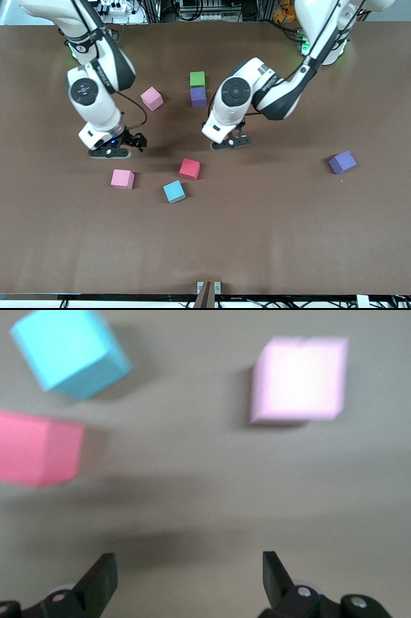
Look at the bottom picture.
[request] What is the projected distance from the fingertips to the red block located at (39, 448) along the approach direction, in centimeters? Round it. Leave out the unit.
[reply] 6
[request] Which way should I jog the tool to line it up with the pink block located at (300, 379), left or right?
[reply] right
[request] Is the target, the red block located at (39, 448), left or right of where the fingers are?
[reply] left
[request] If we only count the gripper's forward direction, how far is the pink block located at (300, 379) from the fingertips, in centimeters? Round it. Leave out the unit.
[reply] 5
